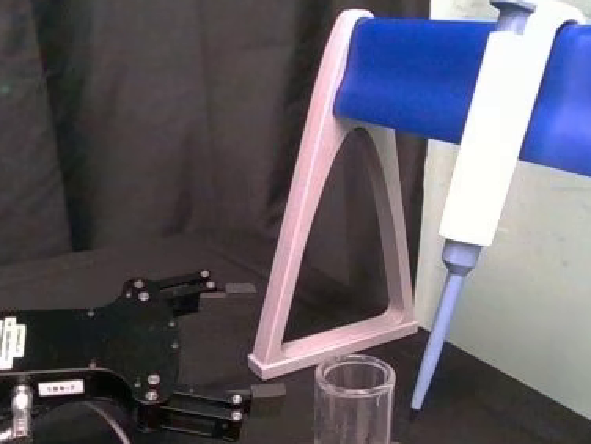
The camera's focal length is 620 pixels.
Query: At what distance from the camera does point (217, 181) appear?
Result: 31.9 in
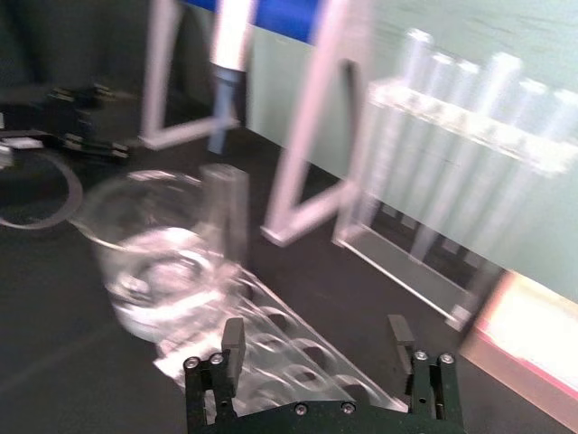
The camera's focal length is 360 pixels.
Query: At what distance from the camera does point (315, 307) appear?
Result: 13.7 in
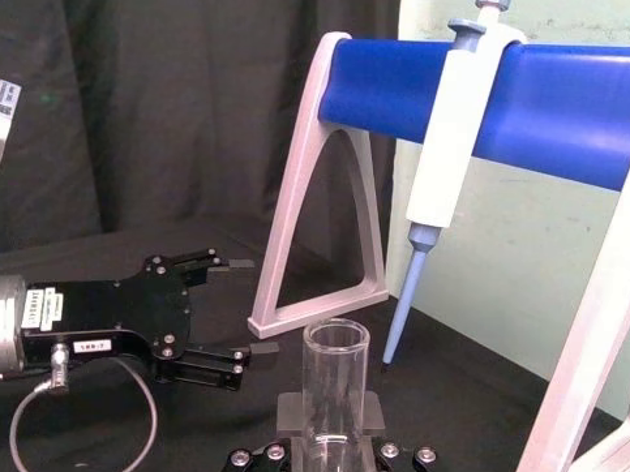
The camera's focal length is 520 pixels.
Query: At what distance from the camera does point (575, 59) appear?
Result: 11.0 in
